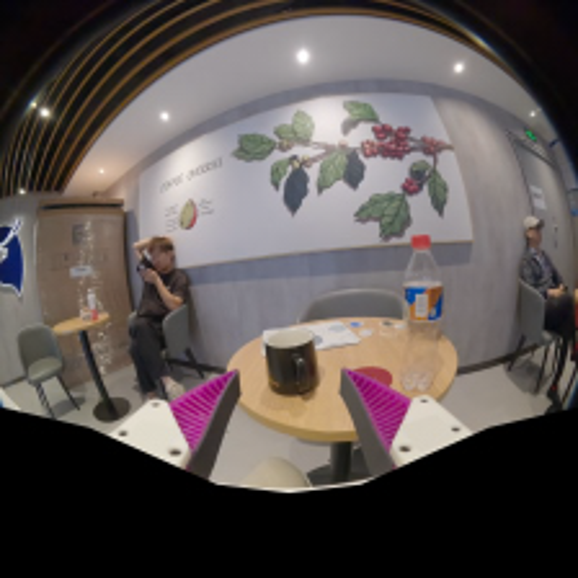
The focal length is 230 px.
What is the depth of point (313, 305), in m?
1.313
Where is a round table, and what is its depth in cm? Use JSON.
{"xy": [310, 414], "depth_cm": 31.3}
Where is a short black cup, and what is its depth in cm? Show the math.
Location: (290, 362)
Edge pixels: (267, 359), (316, 359)
Apparent size = 316 - 267 = 49 px
Actual size ≈ 8.4 cm
Distance = focal length × actual size / apparent size = 230 × 8.4 / 49 = 39.4 cm
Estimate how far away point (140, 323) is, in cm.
139.1
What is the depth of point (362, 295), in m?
1.297
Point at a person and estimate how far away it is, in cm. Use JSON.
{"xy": [158, 305], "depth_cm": 176.6}
